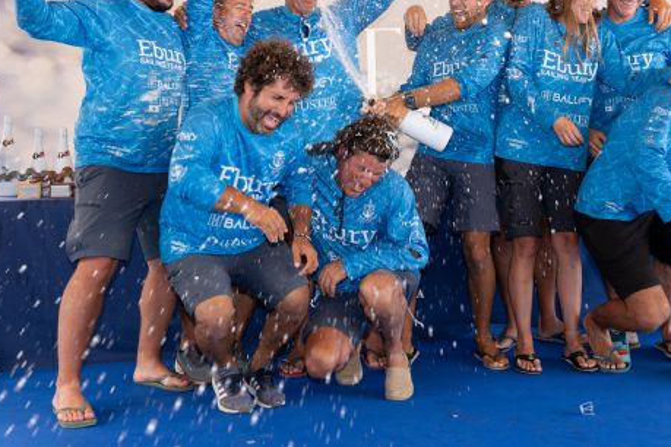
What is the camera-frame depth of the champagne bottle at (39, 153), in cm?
425.4
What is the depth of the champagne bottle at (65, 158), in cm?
431.6
